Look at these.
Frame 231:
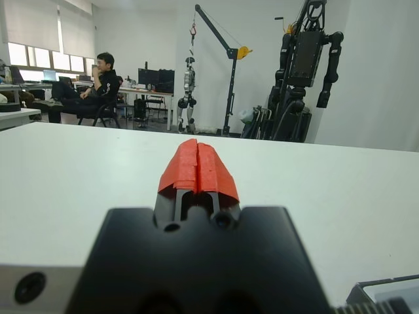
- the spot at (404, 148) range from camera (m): 1.7
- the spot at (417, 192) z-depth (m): 0.4
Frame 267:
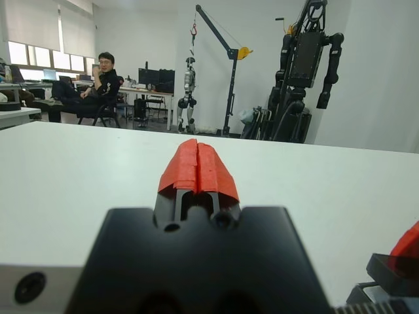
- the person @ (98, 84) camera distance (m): 2.1
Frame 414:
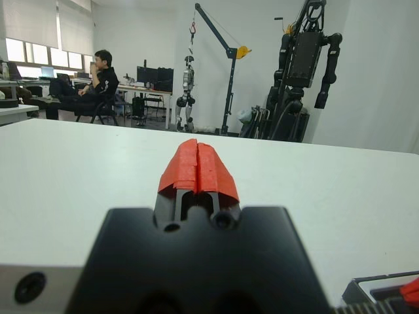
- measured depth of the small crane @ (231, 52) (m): 2.1
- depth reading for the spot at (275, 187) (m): 0.3
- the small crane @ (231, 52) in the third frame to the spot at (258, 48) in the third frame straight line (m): 0.6
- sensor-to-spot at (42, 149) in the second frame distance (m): 0.4
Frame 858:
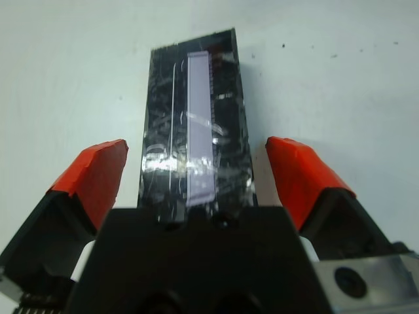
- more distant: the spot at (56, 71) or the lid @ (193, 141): spot at (56, 71)
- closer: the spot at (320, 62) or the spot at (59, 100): spot at (320, 62)
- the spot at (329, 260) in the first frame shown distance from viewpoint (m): 0.2
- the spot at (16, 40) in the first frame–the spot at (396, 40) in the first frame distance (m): 4.5
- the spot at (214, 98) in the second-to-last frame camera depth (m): 2.6
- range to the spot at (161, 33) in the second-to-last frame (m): 3.4
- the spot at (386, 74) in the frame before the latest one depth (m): 1.6
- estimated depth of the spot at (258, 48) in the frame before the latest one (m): 2.4
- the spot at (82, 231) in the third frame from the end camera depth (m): 0.2
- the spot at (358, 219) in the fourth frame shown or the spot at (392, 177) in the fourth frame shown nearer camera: spot at (358, 219) in the fourth frame shown
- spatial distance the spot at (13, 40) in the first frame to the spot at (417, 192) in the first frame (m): 4.3
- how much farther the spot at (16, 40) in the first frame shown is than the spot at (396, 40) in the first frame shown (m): 1.3
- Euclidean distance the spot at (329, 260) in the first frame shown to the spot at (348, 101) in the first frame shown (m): 2.2
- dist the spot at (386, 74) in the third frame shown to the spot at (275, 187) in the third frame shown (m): 2.1
